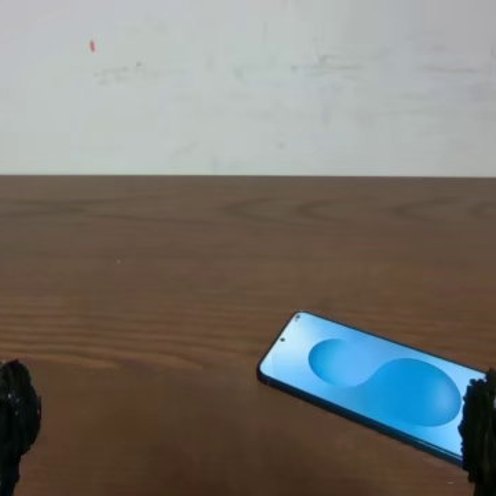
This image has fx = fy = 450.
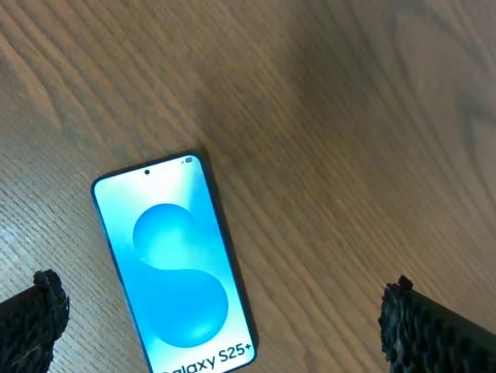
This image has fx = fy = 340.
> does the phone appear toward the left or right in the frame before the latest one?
right
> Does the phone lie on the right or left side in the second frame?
left
